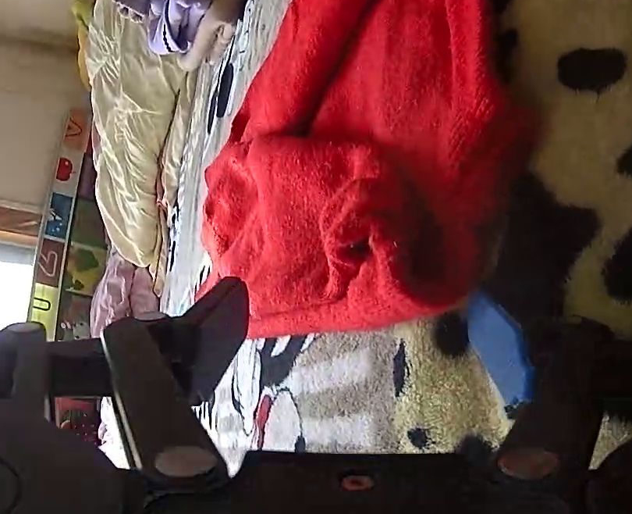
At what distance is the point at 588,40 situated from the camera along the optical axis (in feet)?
0.366

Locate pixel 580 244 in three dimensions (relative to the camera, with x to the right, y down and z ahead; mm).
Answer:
(51, -1, 105)

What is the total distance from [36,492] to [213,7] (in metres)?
0.666

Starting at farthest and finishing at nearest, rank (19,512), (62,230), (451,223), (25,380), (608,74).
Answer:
(62,230)
(451,223)
(608,74)
(25,380)
(19,512)

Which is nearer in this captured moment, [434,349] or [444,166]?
[444,166]

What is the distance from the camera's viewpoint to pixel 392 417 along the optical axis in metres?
0.174

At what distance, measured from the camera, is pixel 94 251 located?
1853 mm

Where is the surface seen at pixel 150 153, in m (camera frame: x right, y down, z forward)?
(-0.355, -0.212, 1.195)

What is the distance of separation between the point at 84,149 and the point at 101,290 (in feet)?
2.071

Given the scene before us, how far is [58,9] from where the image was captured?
1848 mm

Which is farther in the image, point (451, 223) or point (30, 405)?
point (451, 223)

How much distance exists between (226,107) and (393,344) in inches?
17.14

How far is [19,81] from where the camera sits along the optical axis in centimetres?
194.6

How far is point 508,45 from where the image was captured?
0.424 ft

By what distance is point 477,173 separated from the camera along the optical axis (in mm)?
125

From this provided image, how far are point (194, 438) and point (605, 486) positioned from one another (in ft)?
0.159

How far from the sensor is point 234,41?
60.9 centimetres
